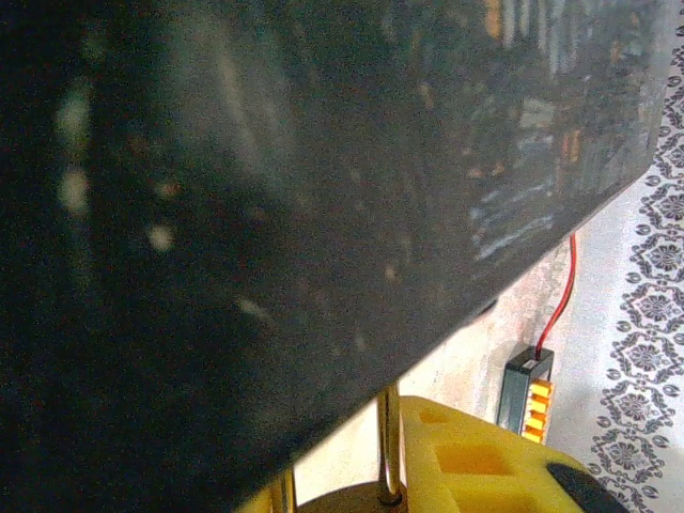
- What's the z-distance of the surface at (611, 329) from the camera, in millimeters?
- I'd estimate 513 millimeters.
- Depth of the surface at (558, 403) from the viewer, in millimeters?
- Close to 542 millimeters.
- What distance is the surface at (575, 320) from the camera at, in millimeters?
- About 539 millimeters.
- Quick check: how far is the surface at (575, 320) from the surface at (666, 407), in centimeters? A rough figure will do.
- The distance is about 13 centimeters.
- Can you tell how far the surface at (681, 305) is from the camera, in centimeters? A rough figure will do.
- It's about 47 centimeters away.
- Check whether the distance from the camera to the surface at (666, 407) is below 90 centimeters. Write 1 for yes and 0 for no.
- 1
